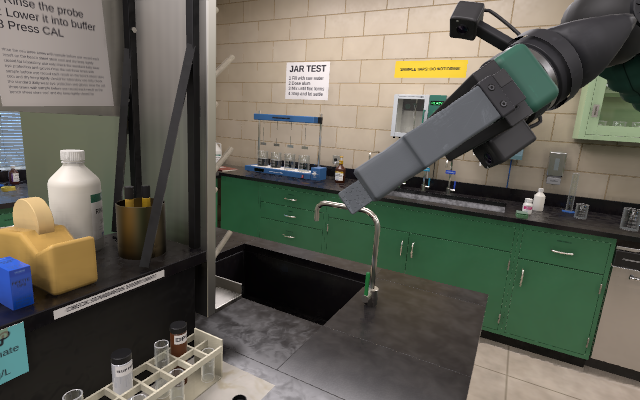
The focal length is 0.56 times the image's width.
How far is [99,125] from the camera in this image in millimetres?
915

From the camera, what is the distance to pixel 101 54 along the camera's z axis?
2.501 ft

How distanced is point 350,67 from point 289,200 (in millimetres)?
1387

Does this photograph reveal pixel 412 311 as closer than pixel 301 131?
Yes

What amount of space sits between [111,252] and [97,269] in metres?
0.088

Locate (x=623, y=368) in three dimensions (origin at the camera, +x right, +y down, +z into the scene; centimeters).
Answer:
(190.9, 106.0, 230.8)

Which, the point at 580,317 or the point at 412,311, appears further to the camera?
the point at 580,317

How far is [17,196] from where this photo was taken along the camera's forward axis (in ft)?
7.297

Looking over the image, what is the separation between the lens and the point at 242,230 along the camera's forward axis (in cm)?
350.3

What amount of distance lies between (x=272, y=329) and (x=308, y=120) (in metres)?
2.612

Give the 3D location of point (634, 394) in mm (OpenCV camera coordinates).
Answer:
(1852, 1145, 2161)

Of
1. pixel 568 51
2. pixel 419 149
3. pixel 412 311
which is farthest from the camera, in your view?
pixel 412 311

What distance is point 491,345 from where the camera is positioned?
2.569m

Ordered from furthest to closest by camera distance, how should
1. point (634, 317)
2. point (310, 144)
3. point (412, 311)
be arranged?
1. point (310, 144)
2. point (634, 317)
3. point (412, 311)

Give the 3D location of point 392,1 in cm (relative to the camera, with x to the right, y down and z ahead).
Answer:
(62.7, -171.6, 317.2)

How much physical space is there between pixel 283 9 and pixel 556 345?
3.667 metres

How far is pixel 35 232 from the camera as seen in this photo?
59.5 centimetres

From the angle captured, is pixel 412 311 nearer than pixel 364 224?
Yes

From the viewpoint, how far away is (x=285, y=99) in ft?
12.573

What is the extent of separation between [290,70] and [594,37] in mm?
3702

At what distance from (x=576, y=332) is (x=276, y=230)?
2.309 meters

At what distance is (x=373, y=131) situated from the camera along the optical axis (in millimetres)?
3431

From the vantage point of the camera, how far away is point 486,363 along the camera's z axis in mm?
2364
